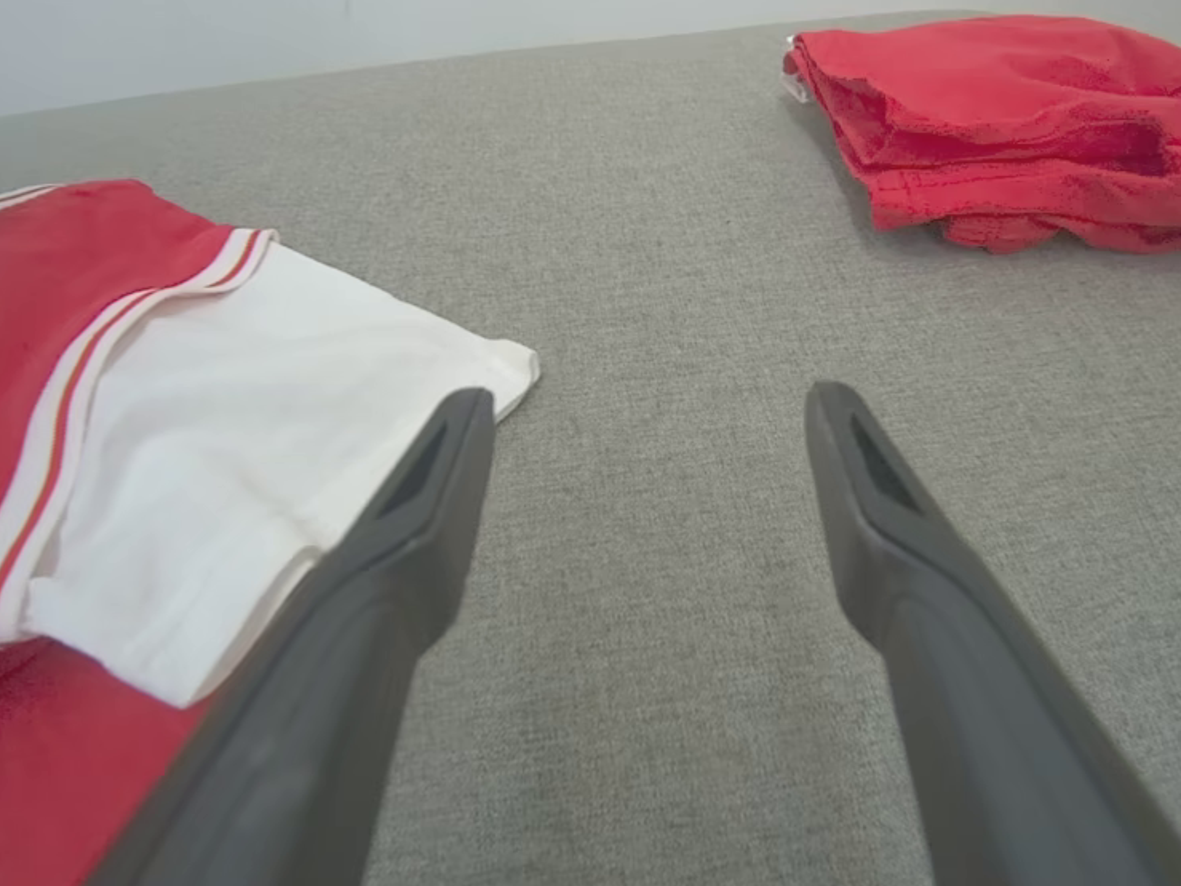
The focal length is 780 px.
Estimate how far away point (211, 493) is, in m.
0.179
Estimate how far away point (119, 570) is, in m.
0.163
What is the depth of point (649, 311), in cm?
24.7
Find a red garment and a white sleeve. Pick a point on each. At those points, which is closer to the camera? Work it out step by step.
Red garment: at (1028, 125), depth ≈ 24.0 cm
White sleeve: at (274, 386), depth ≈ 20.7 cm
Depths: 20.7 < 24.0
Answer: white sleeve
